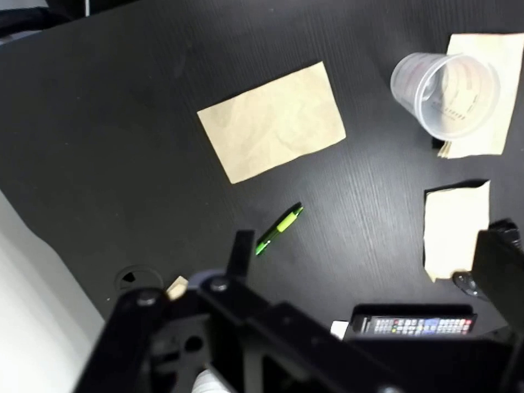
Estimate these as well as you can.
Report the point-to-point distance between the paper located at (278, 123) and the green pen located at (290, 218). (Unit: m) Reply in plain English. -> Best guess: 0.137 m.
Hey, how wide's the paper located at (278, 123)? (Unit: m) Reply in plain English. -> I'd say 0.105 m.
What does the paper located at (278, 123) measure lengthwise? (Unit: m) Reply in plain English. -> 0.165 m, roughly.
